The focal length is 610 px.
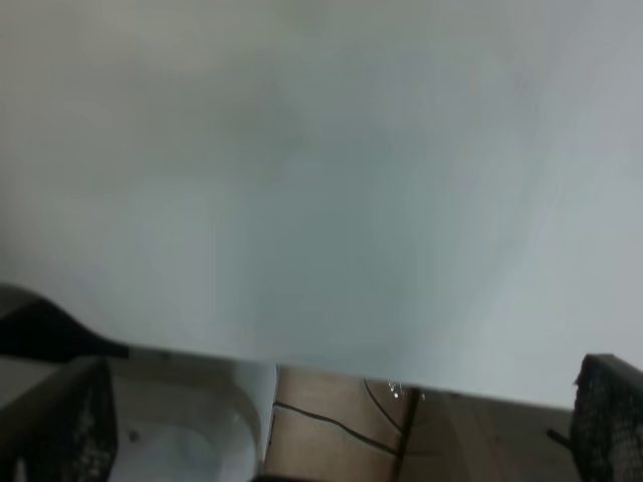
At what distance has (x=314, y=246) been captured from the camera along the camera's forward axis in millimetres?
301

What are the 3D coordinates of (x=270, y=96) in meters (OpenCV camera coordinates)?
(-0.025, -0.069, 0.291)

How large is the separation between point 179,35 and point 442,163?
0.451ft

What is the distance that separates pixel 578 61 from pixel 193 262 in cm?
20.6

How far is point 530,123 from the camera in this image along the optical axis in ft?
0.95

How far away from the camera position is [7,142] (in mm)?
296

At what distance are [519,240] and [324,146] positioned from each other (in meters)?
0.11

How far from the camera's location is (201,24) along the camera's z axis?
286 millimetres

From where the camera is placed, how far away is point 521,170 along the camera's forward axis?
11.59 inches

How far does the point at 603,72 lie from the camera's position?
28.7 centimetres

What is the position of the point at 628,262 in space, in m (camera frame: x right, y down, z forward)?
(0.148, 0.010, 0.301)

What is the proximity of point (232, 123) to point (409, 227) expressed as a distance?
3.90 inches

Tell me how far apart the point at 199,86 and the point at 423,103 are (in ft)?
0.35

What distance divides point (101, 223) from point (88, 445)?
0.21m

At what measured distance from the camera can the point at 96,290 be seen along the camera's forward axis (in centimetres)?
30.6

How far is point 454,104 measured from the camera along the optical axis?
290mm

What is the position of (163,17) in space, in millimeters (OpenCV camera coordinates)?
(-74, -104, 286)

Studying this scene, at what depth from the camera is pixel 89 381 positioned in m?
0.11
